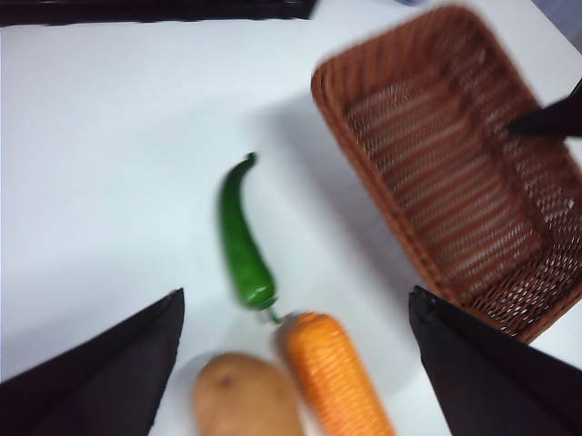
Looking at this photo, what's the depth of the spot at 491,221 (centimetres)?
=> 39.8 cm
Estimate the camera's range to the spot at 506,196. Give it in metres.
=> 0.403 m
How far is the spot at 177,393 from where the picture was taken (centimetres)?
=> 30.2 cm
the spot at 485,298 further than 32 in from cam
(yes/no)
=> no
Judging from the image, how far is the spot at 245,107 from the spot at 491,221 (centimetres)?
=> 28.1 cm
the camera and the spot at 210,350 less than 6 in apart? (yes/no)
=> no
